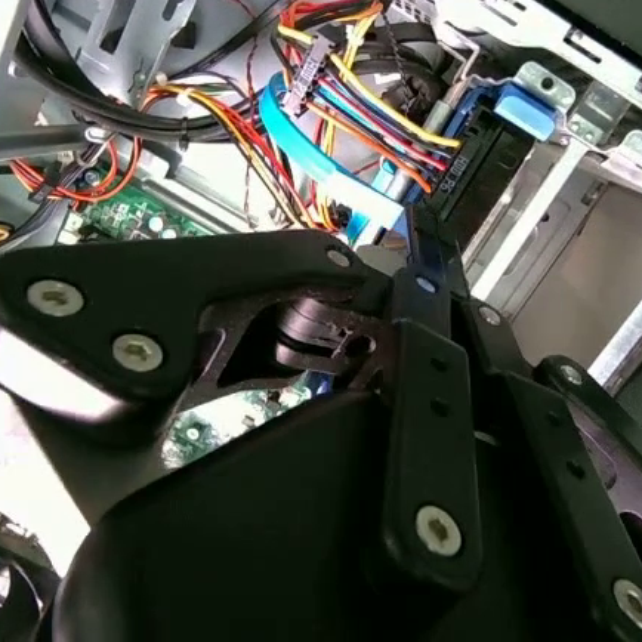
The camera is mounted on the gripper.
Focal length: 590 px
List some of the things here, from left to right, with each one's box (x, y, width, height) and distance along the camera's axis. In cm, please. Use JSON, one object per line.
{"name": "black cable", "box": [15, 36, 207, 106], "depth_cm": 24.8}
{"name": "green circuit board", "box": [78, 186, 134, 54], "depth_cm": 32.5}
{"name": "blue flat cable", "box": [259, 74, 145, 155], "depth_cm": 16.6}
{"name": "black cable", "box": [325, 22, 113, 25], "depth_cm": 24.9}
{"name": "black cable", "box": [352, 56, 95, 43], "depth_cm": 27.0}
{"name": "black cable", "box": [358, 41, 75, 27], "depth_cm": 24.2}

